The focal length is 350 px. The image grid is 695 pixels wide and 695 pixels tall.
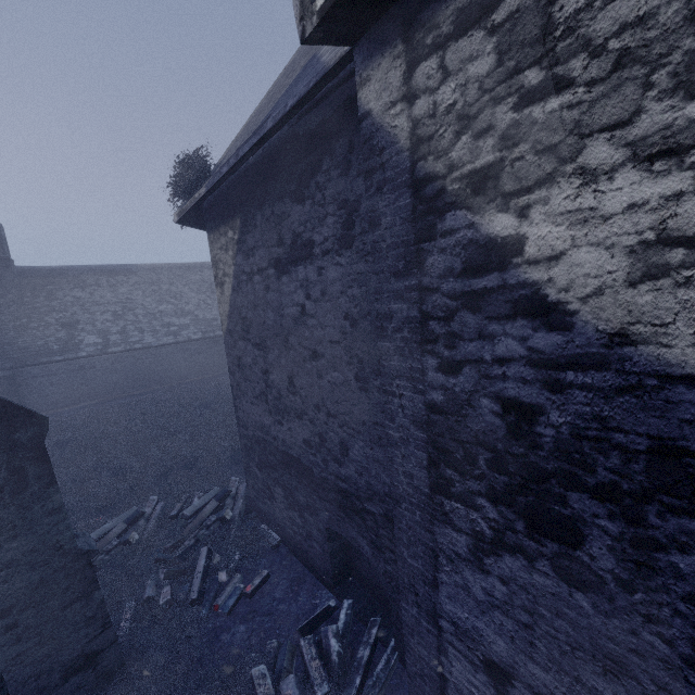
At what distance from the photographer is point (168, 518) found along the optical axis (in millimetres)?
8305

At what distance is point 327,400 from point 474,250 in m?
3.34

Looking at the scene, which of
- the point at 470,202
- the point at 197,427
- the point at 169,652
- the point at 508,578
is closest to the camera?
the point at 470,202

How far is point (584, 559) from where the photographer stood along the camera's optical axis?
1.83 meters

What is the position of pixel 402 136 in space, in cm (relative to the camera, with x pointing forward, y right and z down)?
(228, 36, -139)

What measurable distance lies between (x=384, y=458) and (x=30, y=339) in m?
26.1

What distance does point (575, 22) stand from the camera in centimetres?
147

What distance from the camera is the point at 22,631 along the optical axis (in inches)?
154

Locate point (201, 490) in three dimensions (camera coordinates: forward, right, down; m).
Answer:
(9.37, -3.94, 3.85)

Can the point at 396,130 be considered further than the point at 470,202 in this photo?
Yes

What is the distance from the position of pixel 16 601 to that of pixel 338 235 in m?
5.47

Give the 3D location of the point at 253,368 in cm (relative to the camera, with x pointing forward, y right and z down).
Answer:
(686, -185, 42)

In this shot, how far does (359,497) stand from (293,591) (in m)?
2.94

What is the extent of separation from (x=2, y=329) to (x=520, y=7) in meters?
29.0

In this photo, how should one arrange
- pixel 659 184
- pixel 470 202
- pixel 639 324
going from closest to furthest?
1. pixel 659 184
2. pixel 639 324
3. pixel 470 202

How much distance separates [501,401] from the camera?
6.73 feet

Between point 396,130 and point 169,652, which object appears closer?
point 396,130

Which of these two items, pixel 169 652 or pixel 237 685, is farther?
pixel 169 652

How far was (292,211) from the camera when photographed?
4.71 meters

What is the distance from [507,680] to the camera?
238cm

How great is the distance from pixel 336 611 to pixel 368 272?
5.56 metres

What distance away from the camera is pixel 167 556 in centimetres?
672

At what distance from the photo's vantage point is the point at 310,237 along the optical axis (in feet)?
14.7
